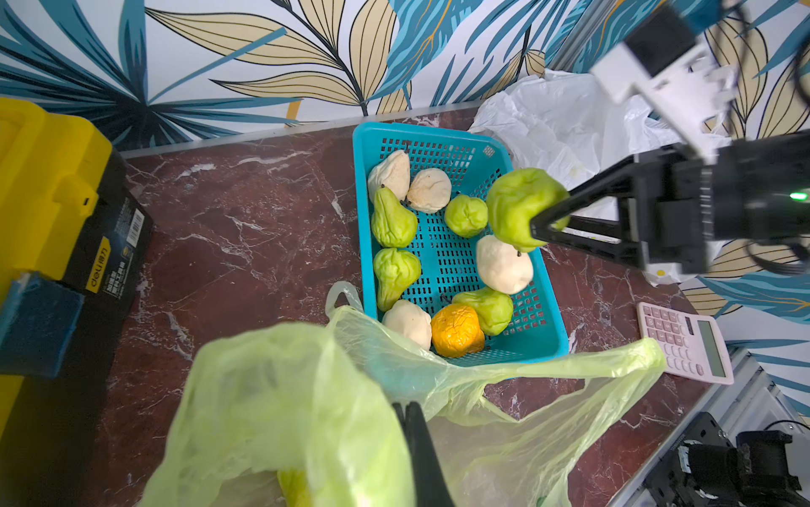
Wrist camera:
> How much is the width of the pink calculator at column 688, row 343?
Around 6.3 inches across.
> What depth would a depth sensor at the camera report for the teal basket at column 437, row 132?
18.3 inches, roughly.
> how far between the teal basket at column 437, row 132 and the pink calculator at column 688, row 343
That's roughly 23.5 inches.
